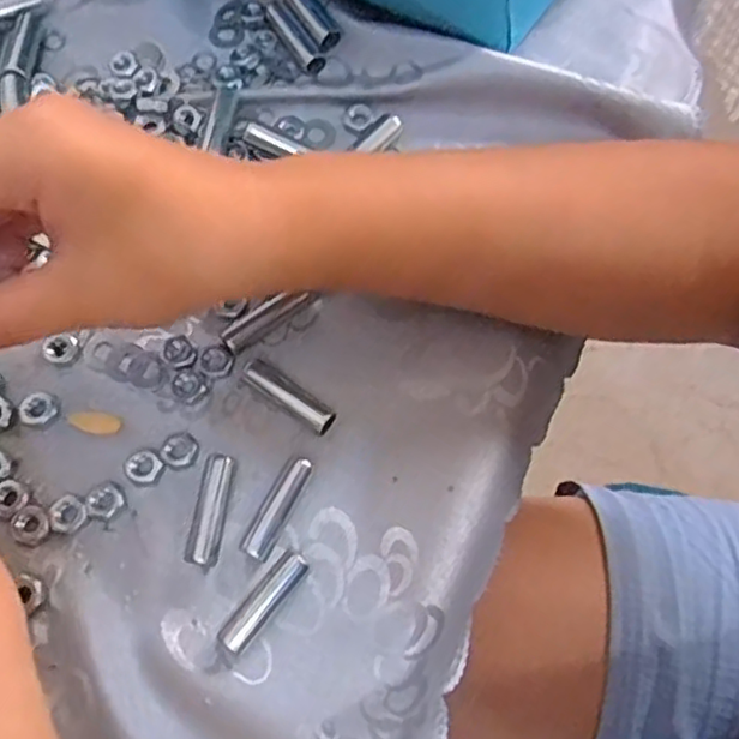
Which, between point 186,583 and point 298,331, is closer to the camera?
point 186,583

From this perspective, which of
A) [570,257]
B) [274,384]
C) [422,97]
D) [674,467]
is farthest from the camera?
[674,467]

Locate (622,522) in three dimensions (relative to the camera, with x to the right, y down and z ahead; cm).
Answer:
(13.1, 7.9, 38.5)

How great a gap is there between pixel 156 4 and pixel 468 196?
21.2cm

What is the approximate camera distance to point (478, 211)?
0.251 meters

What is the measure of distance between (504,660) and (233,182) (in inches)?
9.48

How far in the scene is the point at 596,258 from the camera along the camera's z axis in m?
0.261

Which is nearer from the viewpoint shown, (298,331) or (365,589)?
(365,589)

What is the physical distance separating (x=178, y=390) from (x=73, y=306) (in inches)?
3.11

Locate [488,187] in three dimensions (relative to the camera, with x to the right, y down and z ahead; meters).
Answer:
(0.041, -0.063, 0.255)

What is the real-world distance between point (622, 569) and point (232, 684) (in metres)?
0.204

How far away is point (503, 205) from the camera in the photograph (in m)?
0.253

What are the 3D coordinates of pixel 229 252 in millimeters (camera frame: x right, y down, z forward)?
(-43, -36, 226)

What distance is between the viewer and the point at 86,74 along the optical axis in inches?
13.73

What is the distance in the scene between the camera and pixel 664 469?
1080 mm

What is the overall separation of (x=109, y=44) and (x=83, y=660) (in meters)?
0.275

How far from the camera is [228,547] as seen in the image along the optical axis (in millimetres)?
275

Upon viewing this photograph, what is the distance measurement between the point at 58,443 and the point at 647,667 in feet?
0.920

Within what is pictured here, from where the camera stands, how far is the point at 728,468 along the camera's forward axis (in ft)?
3.447

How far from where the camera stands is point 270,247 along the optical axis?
232 mm

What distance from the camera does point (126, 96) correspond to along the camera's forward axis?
33.0 cm

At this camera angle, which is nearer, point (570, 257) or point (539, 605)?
point (570, 257)

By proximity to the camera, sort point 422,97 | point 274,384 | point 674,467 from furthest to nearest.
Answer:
point 674,467 → point 422,97 → point 274,384
